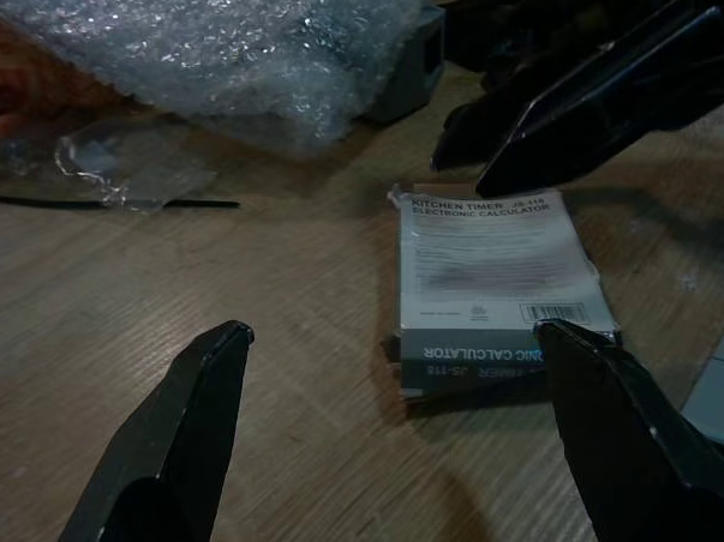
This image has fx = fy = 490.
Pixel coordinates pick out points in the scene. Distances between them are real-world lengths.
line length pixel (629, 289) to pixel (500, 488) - 0.108 metres
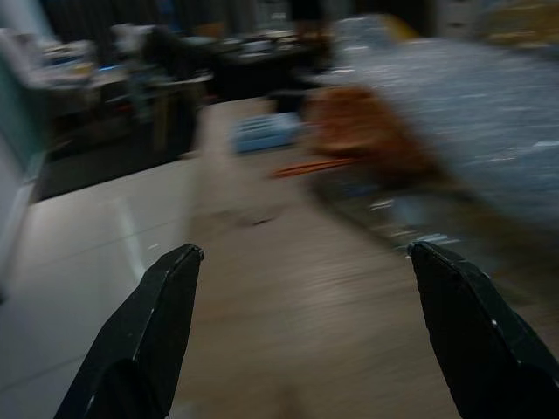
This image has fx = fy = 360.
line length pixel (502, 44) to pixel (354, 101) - 0.124 metres
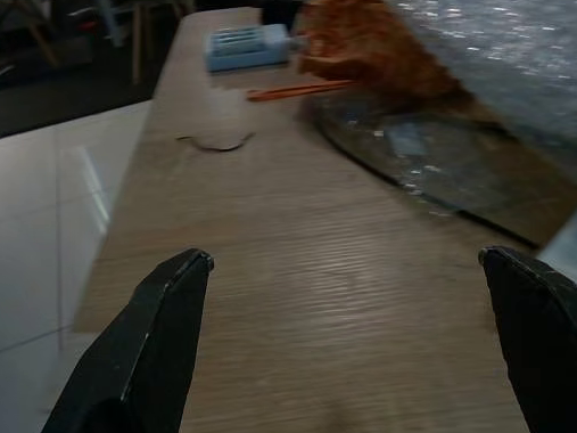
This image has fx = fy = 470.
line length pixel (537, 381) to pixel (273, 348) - 0.132 metres
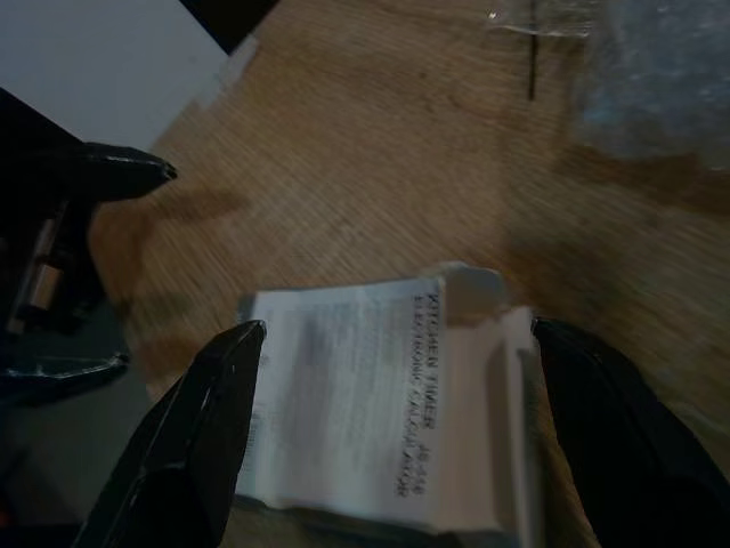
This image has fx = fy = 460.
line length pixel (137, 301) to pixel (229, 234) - 0.063 metres
